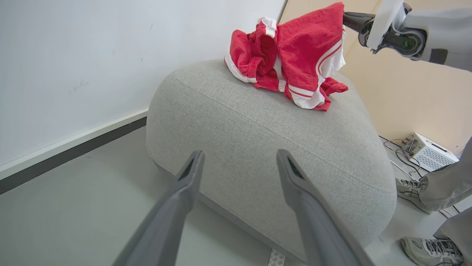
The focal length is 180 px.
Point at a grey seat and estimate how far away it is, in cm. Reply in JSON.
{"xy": [332, 147], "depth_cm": 32.6}
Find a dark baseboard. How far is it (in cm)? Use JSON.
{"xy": [74, 151], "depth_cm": 49.5}
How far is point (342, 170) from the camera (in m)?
0.308
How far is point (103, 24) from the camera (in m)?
0.403
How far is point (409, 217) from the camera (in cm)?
79.1
